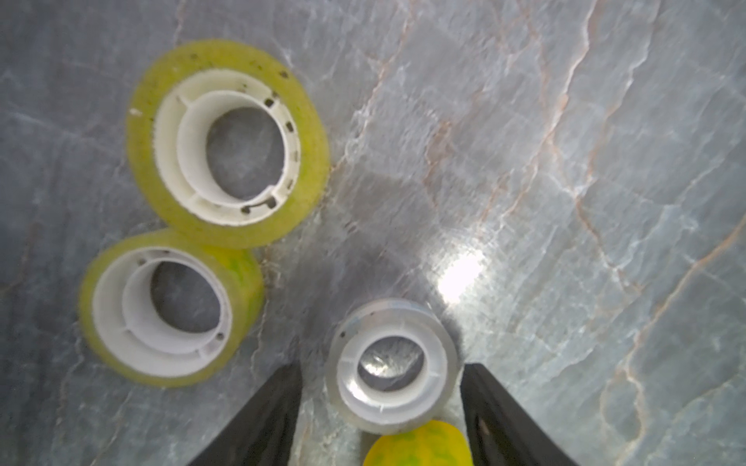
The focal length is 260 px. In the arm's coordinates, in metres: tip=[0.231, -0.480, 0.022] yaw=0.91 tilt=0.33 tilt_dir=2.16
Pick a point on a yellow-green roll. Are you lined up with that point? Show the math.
Yellow-green roll: at (417, 444)
Going straight down, the gripper lands at: (375, 369)
Offset right in the picture ~ 0.014 m
Offset up in the picture ~ -0.023 m
Picture right, in the arm's axes = (cos(yaw), sin(yaw)) = (cos(0.91), sin(0.91)) = (0.614, 0.790)
Picture up, in the arm's axes = (-sin(yaw), cos(yaw)) = (-0.790, 0.614)
Move = offset right * picture right + offset up * picture up = 0.014 * (0.614, 0.790) + (-0.023) * (-0.790, 0.614) = (0.027, -0.003) m
Target = tip + move = (0.231, -0.480) + (0.027, -0.003) = (0.258, -0.483) m
Distance to move = sqrt(0.027**2 + (-0.003)**2) = 0.027 m
Lined up (within 0.02 m)? 0.027 >= 0.02, so no
